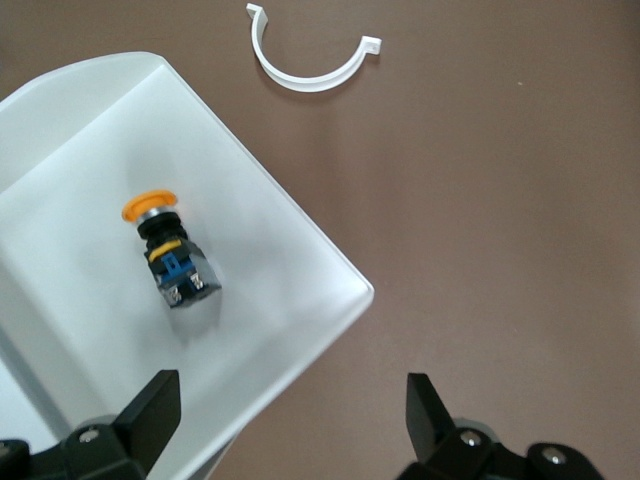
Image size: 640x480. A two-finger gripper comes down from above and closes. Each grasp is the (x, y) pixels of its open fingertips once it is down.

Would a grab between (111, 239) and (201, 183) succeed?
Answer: Yes

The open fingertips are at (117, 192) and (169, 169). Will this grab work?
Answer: No

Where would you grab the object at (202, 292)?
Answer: [[146, 267], [209, 233]]

